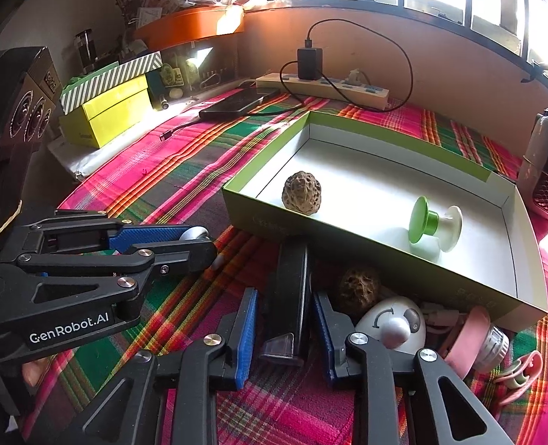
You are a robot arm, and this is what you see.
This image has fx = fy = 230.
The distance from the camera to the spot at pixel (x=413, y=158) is 19.5 cm.
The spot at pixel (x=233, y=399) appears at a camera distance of 9.0 cm.
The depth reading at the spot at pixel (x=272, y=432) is 7.7 cm.
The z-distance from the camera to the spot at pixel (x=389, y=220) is 16.0 cm.
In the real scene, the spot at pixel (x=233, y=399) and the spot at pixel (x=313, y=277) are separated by 8.3 cm, point to point.
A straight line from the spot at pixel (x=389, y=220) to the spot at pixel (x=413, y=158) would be 8.9 cm long.
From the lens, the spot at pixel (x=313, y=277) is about 13.3 cm away.
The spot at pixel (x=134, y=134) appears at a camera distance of 35.3 cm.
